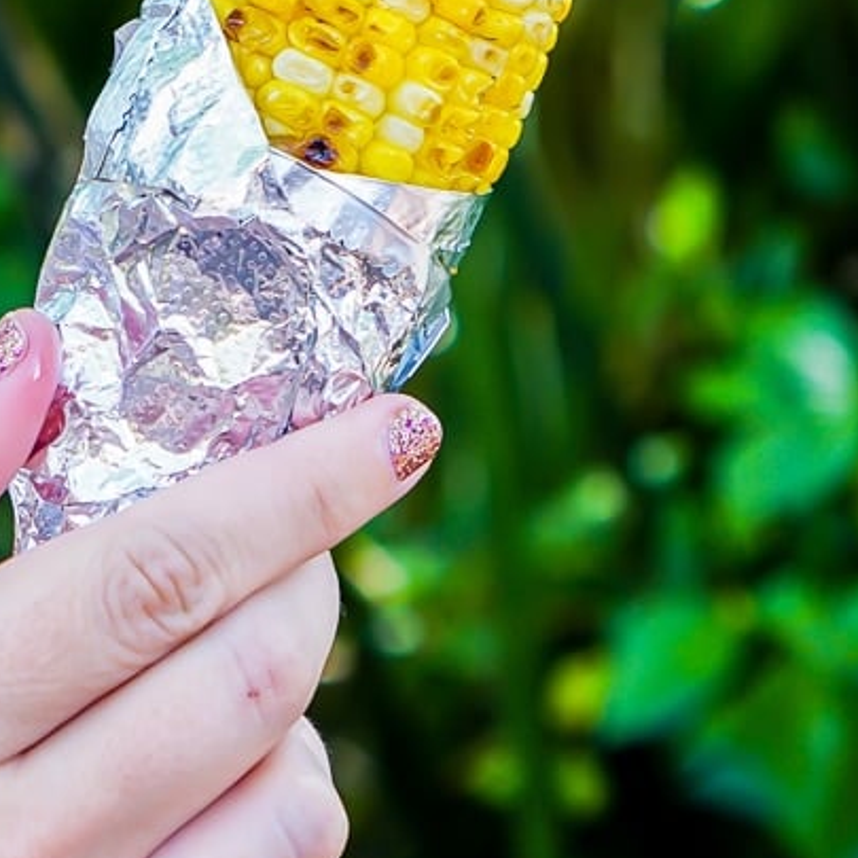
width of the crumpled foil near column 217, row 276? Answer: roughly 5.1 centimetres
